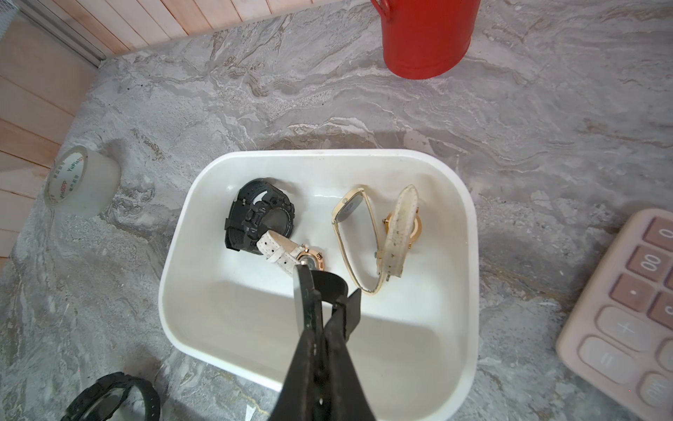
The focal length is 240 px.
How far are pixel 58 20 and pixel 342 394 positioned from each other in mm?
814

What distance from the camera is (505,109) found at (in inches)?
8.82

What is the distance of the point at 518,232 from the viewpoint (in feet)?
0.634

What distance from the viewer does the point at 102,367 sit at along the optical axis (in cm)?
29.4

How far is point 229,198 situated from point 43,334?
0.372 m

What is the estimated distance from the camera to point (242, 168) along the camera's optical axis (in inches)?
9.64

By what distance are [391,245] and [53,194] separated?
1.709 ft

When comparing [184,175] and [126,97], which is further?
[126,97]

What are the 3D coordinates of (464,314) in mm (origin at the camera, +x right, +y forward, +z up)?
(85, 141, -60)

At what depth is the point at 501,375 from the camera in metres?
0.172

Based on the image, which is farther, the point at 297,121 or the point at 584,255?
the point at 297,121

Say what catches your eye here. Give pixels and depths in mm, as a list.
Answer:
- storage box (237, 320): 247 mm
- chunky black watch (260, 214): 217 mm

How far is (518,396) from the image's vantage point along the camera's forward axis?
166 millimetres

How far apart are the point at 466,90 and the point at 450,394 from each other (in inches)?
9.82

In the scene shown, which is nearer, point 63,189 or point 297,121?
point 297,121

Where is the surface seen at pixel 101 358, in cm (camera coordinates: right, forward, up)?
(-28.0, 29.8, -17.9)

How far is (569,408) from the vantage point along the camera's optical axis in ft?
0.513

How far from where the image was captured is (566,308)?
0.560ft
